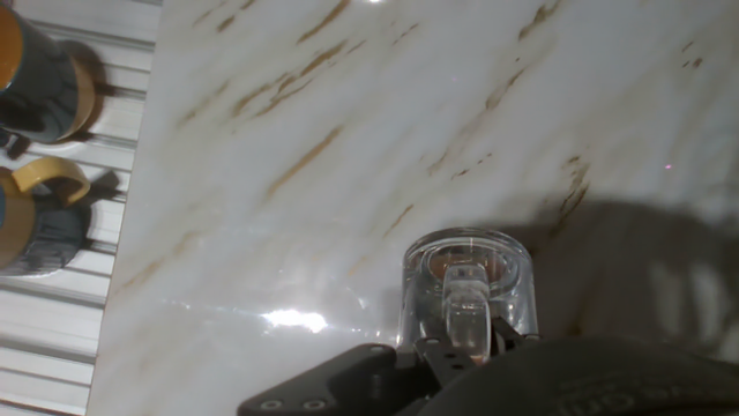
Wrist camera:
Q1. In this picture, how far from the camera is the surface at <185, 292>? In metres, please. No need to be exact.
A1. 0.44 m

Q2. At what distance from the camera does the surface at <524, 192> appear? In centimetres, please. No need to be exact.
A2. 45 cm

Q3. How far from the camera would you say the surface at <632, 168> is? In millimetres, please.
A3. 453 mm

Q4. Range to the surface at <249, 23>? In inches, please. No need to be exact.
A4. 18 in

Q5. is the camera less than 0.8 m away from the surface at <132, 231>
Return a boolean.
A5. True

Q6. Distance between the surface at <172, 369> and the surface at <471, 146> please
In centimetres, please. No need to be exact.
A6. 31 cm

